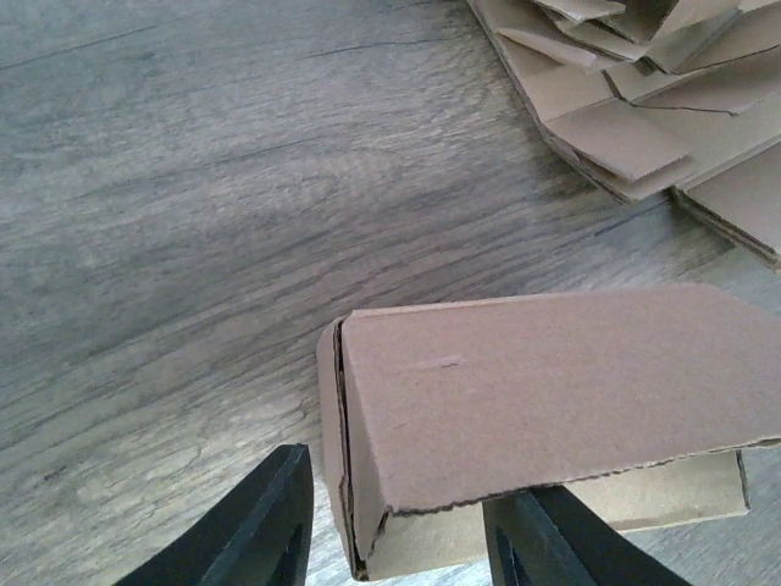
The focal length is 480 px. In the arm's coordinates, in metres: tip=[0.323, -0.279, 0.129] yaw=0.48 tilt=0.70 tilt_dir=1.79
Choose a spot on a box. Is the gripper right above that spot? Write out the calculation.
Box: at (625, 396)
Spot straight below the gripper: (398, 471)
Gap right in the image ≈ 0.042 m
Gap up in the image ≈ 0.013 m
Image right, in the arm's axes = (cos(yaw), sin(yaw)) = (cos(0.48), sin(0.48)) = (0.887, 0.462)
Image up, in the arm's axes = (-sin(yaw), cos(yaw)) = (-0.462, 0.887)
Move = gap right × image right + gap up × image up = 0.042 × (0.887, 0.462) + 0.013 × (-0.462, 0.887) = (0.031, 0.031) m
Target = tip + move = (0.323, -0.279) + (0.031, 0.031) = (0.354, -0.248) m
Length of the move = √(0.031² + 0.031²) = 0.044 m
Lined up (within 0.02 m)? 0.044 ≥ 0.02, so no
